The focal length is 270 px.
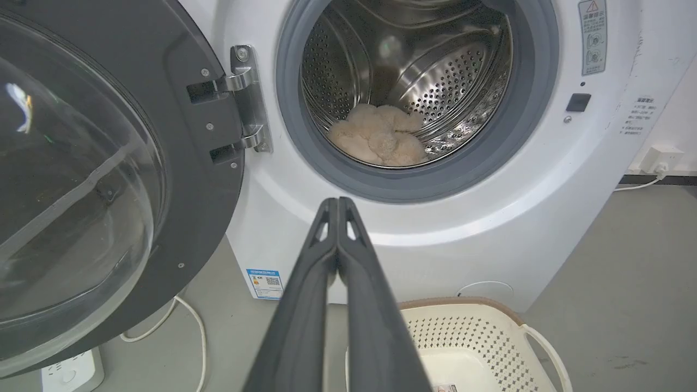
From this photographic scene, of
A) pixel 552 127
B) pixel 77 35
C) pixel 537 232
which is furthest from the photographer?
pixel 537 232

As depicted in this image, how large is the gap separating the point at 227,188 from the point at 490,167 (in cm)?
36.2

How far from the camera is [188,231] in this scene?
332 mm

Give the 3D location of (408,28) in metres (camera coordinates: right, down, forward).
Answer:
(0.146, -0.368, 0.598)

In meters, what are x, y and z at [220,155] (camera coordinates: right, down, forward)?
(-0.153, -0.040, 0.326)

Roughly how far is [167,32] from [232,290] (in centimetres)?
59.6

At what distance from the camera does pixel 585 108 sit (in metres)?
0.314

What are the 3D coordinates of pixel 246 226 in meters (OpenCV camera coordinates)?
(-0.172, 0.067, 0.465)

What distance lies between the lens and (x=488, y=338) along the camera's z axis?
0.479 metres

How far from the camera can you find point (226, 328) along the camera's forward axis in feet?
1.923

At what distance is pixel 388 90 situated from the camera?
2.106ft

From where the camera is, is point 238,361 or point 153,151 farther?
point 238,361

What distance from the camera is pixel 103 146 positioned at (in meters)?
0.194

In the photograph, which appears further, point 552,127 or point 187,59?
point 552,127

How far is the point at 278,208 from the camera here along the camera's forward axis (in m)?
0.433

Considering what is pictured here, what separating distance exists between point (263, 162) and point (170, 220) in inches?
5.78

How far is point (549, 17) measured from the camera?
10.37 inches

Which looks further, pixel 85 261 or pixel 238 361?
pixel 238 361

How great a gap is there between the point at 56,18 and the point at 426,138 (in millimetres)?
566

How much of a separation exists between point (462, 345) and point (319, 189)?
0.420 m

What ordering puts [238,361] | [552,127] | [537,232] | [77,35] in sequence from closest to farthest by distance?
1. [77,35]
2. [552,127]
3. [537,232]
4. [238,361]

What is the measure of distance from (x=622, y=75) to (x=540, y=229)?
0.764ft

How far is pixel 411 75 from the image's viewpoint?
2.093 ft
